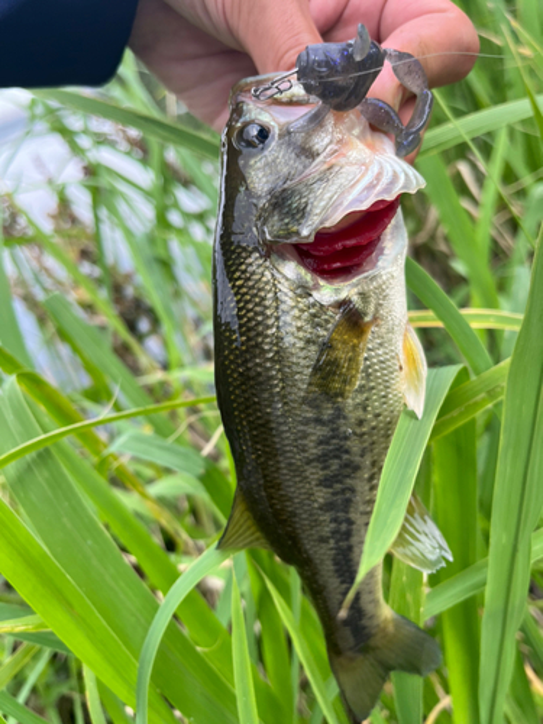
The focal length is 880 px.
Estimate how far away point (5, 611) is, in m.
0.36
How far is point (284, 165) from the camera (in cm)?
33.5
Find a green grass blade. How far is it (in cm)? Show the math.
Location: (401, 475)
Edges: (346, 605), (442, 368)
Span in pixels = sqrt((442 - 346)**2 + (605 - 368)**2) = 256 px
Physical span ~ 8.3 cm
Distance from the camera = focal length * physical span / span in pixels = 880 * 8.3 / 256 = 28.5 cm
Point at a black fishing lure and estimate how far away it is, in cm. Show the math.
Location: (354, 84)
Edges: (254, 89), (432, 103)
Span in pixels = sqrt((432 - 254)**2 + (103 - 89)**2) = 179 px
Physical span ~ 6.1 cm
Distance from the camera = focal length * physical span / span in pixels = 880 * 6.1 / 179 = 30.0 cm
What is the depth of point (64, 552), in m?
0.32
